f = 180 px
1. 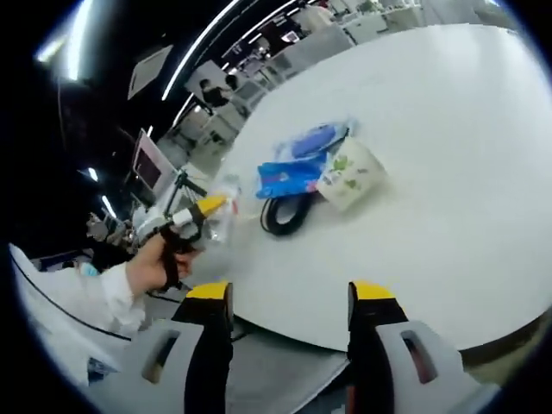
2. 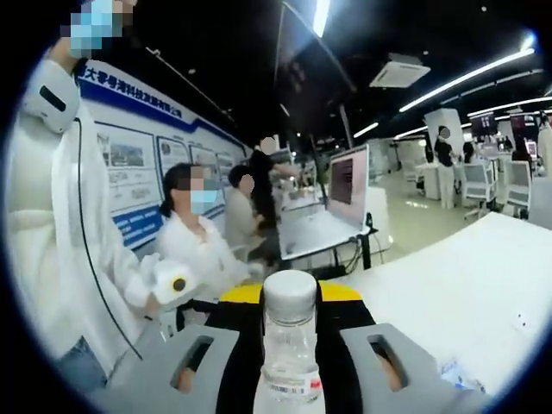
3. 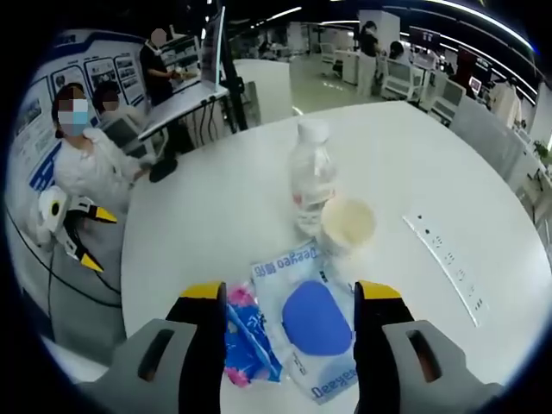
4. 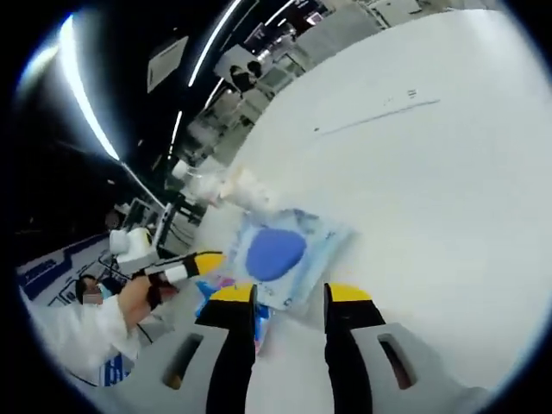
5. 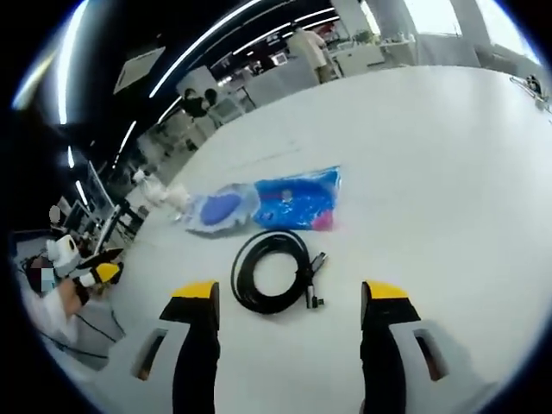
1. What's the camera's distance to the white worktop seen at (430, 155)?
8.2 inches
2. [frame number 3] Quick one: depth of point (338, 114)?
22.1 inches
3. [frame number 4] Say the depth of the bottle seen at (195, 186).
11.8 inches
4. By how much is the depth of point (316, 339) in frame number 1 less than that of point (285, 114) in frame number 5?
17.8 inches
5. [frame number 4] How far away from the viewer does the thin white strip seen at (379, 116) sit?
8.8 inches
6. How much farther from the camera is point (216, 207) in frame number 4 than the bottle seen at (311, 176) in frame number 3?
5.0 inches
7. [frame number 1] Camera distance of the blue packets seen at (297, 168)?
12.5 inches
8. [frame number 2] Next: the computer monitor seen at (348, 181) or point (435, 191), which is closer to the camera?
the computer monitor seen at (348, 181)
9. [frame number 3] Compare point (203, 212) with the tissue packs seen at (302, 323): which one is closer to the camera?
the tissue packs seen at (302, 323)
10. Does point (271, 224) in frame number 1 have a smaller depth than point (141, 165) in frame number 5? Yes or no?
yes
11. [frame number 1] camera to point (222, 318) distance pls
2.6 inches
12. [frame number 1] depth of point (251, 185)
18.8 inches
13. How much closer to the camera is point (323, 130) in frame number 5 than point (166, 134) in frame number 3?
38.2 inches
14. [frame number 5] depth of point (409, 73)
18.2 inches
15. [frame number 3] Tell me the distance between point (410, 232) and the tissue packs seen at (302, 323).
9.3 inches
